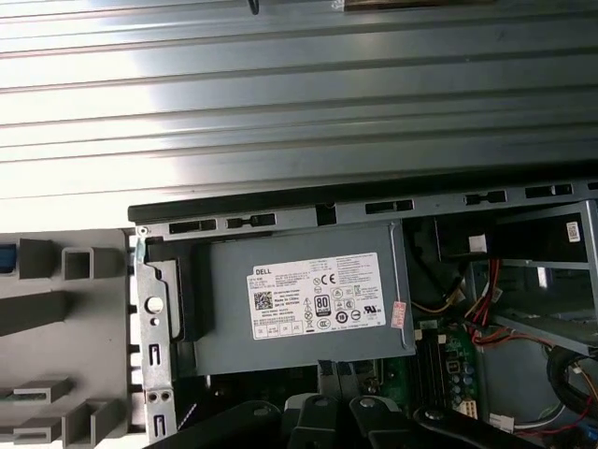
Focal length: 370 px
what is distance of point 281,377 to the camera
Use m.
0.344 metres.
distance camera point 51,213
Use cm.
About 38.0 centimetres from the camera.
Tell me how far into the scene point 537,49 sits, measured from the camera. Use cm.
Its depth is about 38.1 centimetres.
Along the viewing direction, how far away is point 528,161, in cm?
Around 37.3 centimetres.
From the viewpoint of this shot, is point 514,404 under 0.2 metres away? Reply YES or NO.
NO
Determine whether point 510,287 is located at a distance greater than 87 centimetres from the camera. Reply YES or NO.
NO
